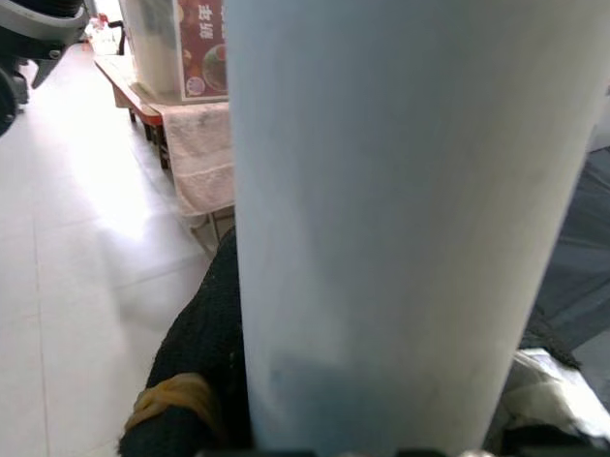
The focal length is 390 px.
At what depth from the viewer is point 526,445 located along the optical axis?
68mm

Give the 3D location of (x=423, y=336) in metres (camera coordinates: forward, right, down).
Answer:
(0.060, 0.018, 0.017)

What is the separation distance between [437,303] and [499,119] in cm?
2.7

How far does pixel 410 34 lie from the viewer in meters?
0.044

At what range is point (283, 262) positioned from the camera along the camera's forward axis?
6.1cm

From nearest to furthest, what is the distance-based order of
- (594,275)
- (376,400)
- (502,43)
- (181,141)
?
(502,43), (376,400), (594,275), (181,141)

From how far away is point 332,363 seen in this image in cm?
6.4

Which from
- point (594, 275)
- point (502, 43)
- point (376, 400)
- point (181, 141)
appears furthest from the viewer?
point (181, 141)

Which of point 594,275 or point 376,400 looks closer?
point 376,400

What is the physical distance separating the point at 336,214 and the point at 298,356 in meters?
0.026

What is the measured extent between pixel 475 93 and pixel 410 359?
0.133 feet

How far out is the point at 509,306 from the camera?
6.2cm

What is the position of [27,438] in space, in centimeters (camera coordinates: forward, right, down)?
(86.5, -61.2, 46.2)

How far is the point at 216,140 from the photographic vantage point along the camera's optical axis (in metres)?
0.804

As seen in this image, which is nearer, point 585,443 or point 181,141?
point 585,443

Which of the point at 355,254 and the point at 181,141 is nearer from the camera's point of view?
the point at 355,254

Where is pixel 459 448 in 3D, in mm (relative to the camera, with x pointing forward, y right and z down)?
(72, 29, 41)

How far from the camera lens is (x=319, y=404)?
68 mm

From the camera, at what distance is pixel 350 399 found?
6.6 cm

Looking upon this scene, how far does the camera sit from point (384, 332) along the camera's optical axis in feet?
0.198

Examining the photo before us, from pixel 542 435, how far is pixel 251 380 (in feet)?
0.169

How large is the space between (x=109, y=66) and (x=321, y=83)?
1.167m

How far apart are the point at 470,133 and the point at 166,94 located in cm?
84.8
